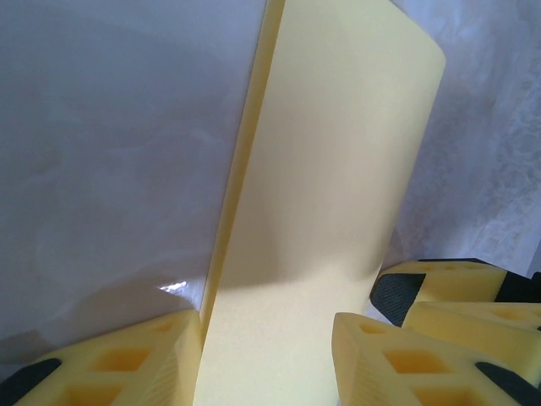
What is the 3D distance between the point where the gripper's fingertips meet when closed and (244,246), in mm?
24

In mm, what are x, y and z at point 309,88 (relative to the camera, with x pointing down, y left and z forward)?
(-34, -13, 95)

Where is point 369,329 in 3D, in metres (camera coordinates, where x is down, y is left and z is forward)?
(0.030, -0.025, 0.080)

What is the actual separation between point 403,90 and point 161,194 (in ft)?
0.332

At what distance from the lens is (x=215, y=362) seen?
10.4 cm

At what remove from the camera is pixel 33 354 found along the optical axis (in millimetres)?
68

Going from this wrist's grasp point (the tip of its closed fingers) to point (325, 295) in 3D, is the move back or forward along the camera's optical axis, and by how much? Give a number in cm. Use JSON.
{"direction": "forward", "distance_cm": 4.1}

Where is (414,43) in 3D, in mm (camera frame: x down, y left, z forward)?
(-60, -55, 122)

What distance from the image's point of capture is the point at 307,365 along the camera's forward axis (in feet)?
0.468

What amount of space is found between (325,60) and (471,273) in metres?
0.121

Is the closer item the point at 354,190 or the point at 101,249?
the point at 101,249

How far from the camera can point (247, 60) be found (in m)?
0.079

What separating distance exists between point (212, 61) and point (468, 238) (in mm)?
239

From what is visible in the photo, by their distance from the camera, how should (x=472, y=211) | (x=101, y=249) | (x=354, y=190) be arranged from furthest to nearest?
(x=472, y=211) → (x=354, y=190) → (x=101, y=249)

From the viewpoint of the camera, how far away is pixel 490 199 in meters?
0.248

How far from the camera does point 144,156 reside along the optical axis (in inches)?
2.77

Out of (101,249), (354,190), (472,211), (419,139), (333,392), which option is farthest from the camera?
(472,211)

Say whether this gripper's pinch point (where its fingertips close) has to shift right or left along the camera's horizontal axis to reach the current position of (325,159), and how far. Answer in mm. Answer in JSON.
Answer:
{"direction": "right", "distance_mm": 19}

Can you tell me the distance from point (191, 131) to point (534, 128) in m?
0.307

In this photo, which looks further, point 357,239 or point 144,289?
point 357,239

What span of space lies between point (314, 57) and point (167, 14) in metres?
0.043

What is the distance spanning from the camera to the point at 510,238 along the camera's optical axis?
0.338 metres

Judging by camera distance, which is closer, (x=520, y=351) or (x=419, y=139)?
(x=520, y=351)

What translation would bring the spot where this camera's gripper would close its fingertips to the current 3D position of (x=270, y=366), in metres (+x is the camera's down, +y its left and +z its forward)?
(0.026, -0.001, 0.031)

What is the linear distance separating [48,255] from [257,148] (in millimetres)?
54

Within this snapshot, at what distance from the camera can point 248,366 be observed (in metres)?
0.116

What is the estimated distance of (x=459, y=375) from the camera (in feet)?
0.197
